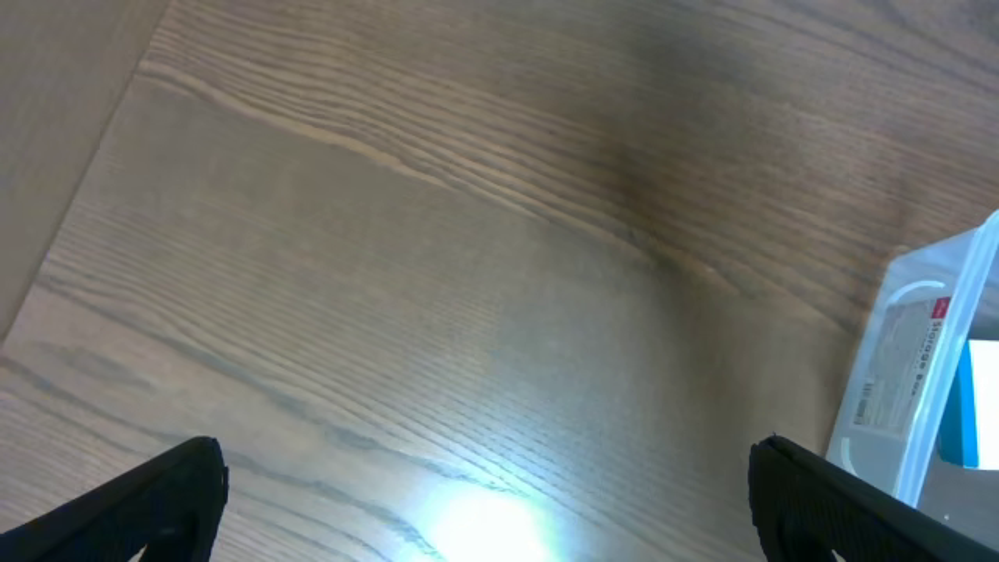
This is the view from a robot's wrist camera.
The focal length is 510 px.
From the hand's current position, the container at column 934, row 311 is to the right.
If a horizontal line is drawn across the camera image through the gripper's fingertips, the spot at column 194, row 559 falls below it.
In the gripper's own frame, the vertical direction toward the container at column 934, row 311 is down.
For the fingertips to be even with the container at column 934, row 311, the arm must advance 0.182 m.
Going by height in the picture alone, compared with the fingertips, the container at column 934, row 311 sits higher.
